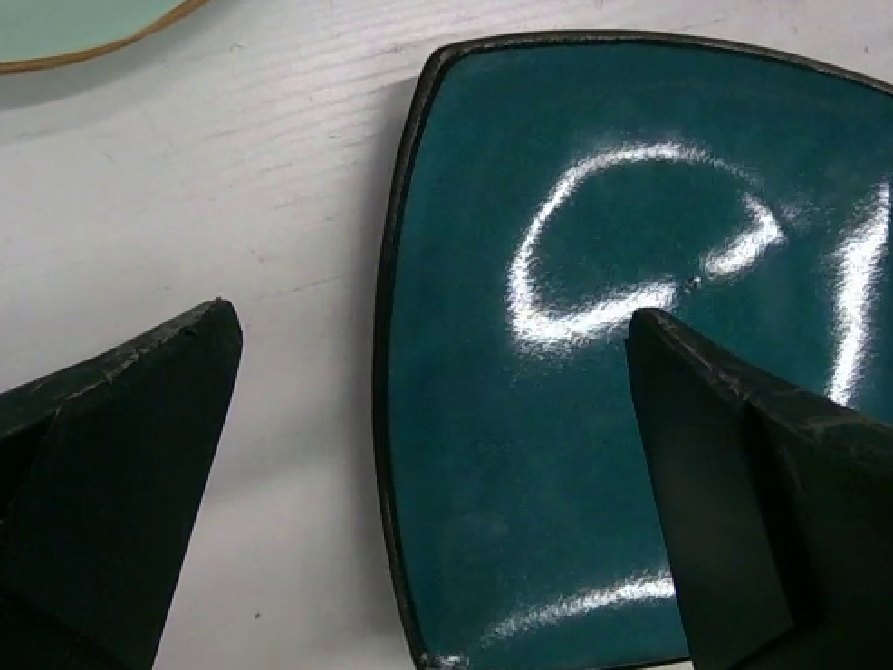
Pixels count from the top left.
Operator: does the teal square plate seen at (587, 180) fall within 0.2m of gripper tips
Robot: yes
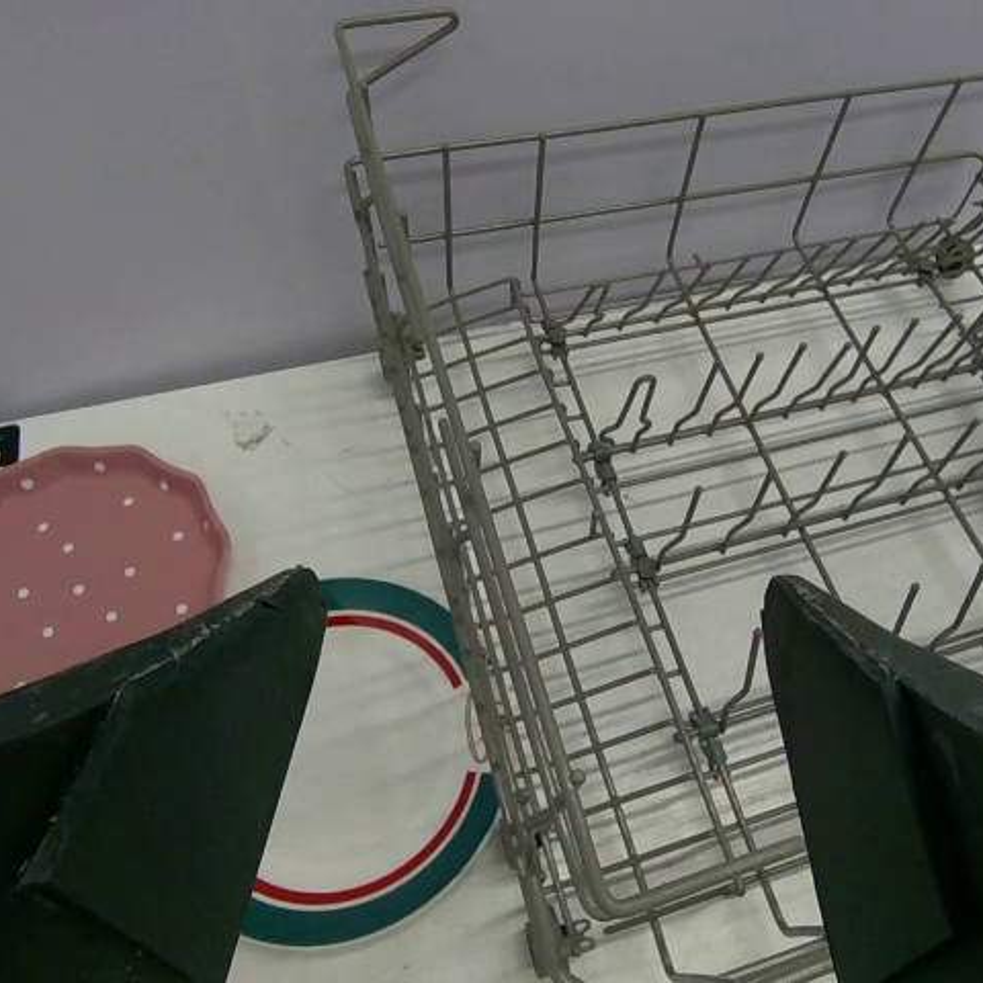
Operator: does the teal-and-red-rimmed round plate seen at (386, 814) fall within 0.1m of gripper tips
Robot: no
